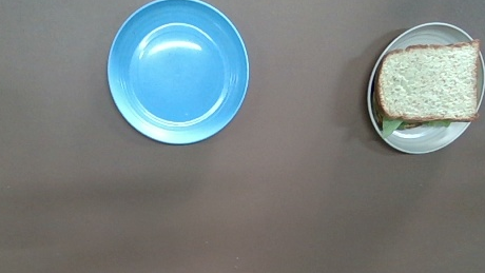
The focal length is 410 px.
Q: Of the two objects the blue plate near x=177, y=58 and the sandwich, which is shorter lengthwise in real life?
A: sandwich
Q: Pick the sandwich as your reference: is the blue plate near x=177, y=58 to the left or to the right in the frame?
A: left
